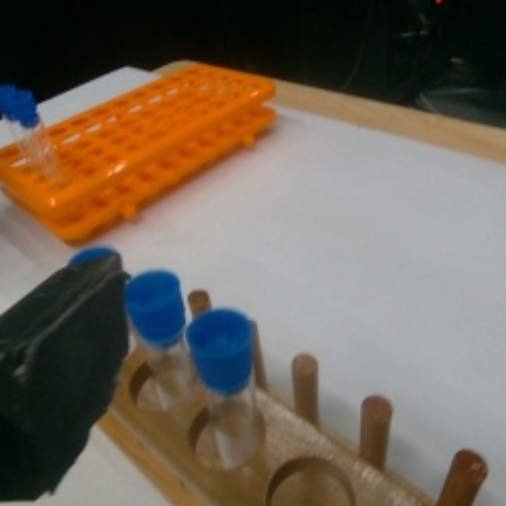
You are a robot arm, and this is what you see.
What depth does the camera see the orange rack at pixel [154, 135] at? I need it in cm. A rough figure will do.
38 cm
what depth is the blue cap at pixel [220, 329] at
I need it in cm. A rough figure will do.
12 cm
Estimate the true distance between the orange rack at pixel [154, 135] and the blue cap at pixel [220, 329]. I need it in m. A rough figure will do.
0.31 m
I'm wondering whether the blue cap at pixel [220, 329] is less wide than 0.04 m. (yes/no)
yes
